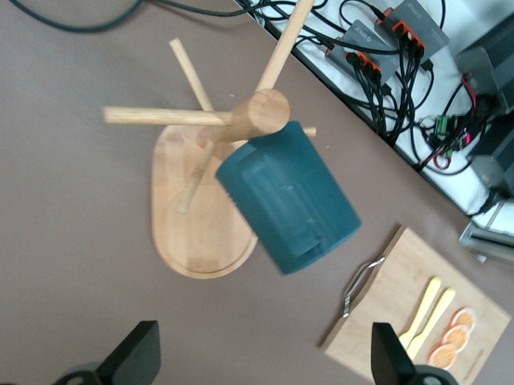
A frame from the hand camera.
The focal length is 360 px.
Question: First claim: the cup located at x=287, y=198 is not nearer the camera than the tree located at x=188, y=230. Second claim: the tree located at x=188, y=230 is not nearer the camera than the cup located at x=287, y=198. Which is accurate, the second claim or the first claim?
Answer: the second claim

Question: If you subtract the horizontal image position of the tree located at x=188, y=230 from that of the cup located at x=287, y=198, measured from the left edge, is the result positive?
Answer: yes

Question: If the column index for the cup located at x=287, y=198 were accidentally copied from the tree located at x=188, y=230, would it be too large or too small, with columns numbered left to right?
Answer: too small

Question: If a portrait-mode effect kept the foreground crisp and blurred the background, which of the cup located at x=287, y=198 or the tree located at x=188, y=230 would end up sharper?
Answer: the cup

